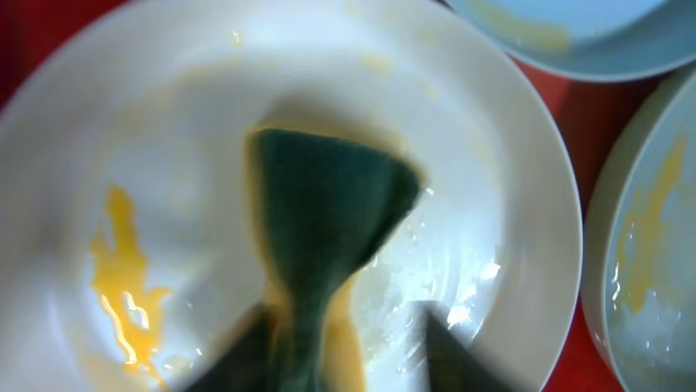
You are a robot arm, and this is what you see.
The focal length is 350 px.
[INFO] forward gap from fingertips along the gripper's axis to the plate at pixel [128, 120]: 0.037 m
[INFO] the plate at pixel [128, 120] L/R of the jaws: Left
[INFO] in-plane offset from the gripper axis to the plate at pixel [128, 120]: 0.067 m left / 0.046 m up
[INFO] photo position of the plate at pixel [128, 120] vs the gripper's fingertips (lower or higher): Higher
